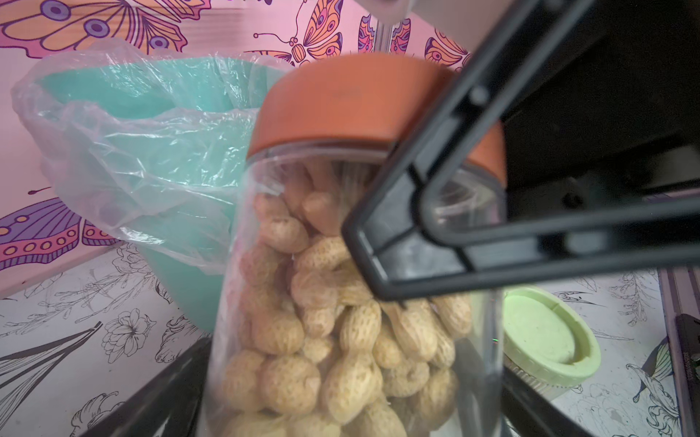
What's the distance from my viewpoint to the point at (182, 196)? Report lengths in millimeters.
That's 149 millimeters.
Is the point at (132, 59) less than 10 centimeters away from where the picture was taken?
no
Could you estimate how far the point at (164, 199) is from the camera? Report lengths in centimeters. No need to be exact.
Looks like 15 centimeters.
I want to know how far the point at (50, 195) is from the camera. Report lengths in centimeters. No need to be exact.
The depth is 36 centimeters.
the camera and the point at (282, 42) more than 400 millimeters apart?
yes
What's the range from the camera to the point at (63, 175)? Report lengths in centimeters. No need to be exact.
Roughly 15 centimeters from the viewpoint.
